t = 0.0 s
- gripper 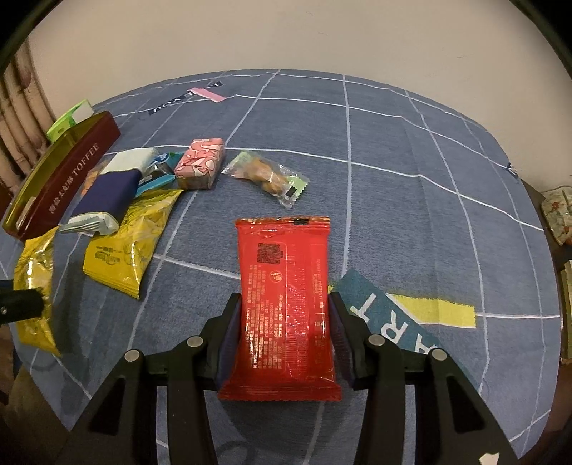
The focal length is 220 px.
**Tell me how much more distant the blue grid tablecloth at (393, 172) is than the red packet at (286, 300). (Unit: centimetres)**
roughly 7.2 centimeters

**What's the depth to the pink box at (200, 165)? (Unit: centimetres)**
roughly 15.8 centimeters

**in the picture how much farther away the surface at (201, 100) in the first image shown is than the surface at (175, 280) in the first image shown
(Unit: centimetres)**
roughly 14.0 centimeters

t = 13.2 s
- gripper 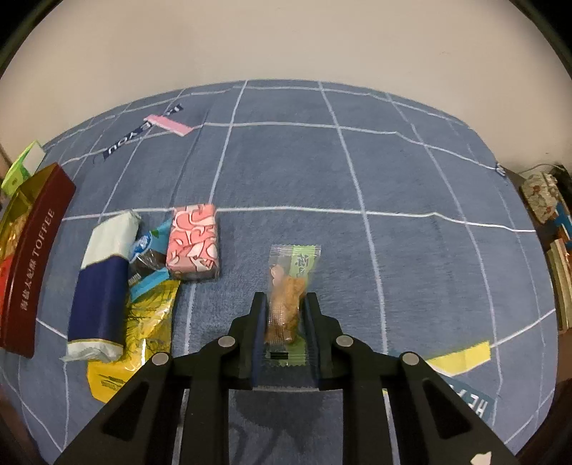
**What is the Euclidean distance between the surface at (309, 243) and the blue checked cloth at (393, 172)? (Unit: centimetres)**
roughly 12.5 centimeters

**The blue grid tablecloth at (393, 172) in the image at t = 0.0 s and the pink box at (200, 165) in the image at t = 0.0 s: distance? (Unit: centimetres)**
roughly 17.3 centimeters

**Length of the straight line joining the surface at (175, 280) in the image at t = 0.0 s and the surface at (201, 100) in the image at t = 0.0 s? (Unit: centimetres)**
roughly 29.1 centimeters

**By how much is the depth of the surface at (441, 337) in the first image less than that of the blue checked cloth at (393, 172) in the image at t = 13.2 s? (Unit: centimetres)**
8.8 centimeters

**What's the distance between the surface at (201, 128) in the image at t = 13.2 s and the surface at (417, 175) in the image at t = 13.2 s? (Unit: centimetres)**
roughly 25.5 centimeters

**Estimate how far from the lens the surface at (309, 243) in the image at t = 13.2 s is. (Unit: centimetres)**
roughly 15.6 centimeters

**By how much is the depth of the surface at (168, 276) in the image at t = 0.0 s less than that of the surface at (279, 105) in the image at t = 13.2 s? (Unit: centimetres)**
11.8 centimeters

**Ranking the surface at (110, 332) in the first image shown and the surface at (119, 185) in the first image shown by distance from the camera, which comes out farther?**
the surface at (119, 185) in the first image shown

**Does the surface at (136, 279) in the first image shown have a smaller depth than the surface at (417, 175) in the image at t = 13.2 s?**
yep

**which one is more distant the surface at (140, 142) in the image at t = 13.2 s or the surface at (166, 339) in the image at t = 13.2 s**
the surface at (140, 142) in the image at t = 13.2 s

